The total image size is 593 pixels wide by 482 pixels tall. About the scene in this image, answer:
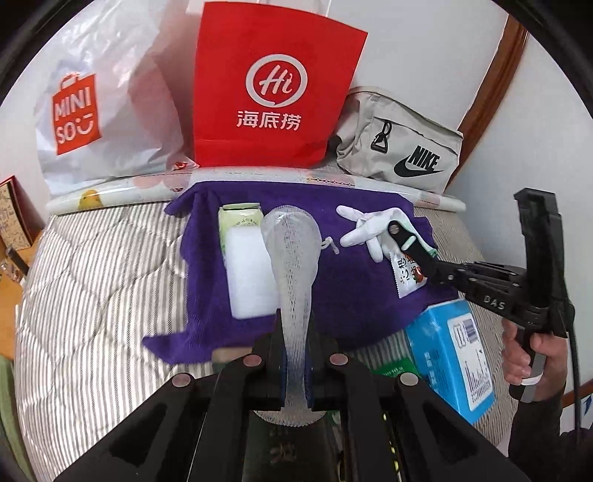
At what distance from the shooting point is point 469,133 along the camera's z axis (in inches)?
18.05

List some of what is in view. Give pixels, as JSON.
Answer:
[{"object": "mesh pouch", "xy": [292, 237]}]

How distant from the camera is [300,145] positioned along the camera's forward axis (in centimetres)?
34.5

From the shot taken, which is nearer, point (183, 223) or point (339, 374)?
point (339, 374)

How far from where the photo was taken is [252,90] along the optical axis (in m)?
0.247

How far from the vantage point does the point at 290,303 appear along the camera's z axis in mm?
96

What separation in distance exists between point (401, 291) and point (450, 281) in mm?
90

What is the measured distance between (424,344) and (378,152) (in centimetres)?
32.3

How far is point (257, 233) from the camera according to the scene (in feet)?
0.657

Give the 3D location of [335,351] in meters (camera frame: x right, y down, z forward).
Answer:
(0.017, 0.038, 0.086)

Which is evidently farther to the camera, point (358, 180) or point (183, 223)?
point (358, 180)

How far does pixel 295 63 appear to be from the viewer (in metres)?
0.223

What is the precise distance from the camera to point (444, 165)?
39.4cm

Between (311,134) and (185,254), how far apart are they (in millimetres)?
268

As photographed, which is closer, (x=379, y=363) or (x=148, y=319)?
(x=148, y=319)

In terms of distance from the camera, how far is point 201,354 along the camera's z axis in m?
0.155

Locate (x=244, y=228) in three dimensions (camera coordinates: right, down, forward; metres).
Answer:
(-0.043, -0.026, 0.198)

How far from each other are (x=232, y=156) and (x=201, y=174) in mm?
84
